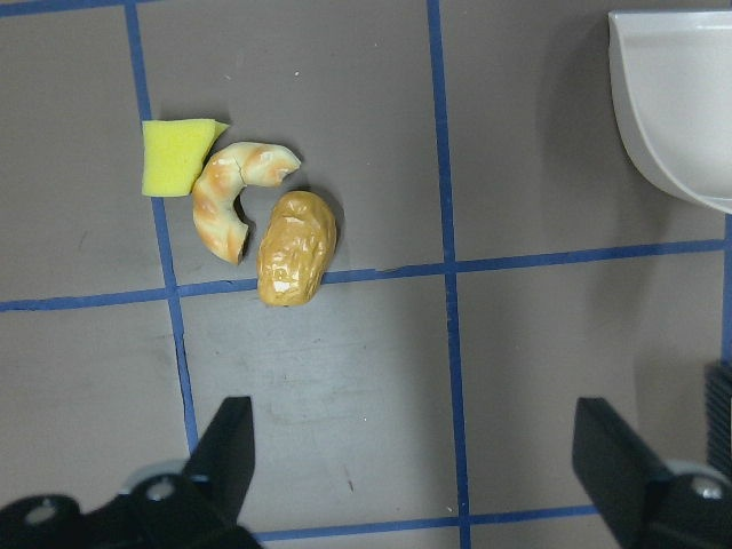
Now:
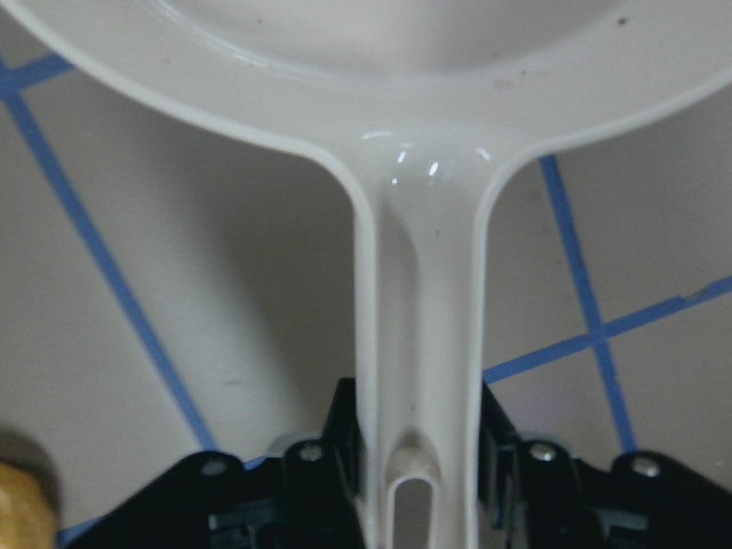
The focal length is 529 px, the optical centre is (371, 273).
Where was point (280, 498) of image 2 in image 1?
on the gripper
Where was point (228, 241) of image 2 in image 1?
[543, 129]
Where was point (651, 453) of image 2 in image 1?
on the gripper
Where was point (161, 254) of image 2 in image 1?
[502, 125]
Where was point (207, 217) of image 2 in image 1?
[536, 111]
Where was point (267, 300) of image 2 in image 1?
[552, 172]
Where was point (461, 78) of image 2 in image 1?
out of view
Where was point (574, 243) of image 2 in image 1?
out of view
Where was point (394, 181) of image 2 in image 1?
out of view
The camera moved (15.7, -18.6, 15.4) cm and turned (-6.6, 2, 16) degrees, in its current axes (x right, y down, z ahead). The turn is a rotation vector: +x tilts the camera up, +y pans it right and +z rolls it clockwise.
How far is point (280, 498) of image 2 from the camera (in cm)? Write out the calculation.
Same point in image 1: it moves with the camera, so can't triangulate
Estimated depth ≈ 9.5 cm
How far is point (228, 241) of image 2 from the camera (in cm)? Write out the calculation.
Same point in image 1: (543, 129)
Lens distortion: small
Corrected for the turn = (543, 129) rotated by (6.6, -2, -16) degrees = (474, 22)
Disparity in x = 474 − 228 = 246 px
Pixels from centre = 474 − 371 = 103 px
Depth = (focal length × move right − pixels from centre × move ahead) / disparity = (529 × 15.7 − 103 × 15.4) / 246 = (8305.3 − 1586.2) / 246 = 6719.1 / 246 = 27.3 cm
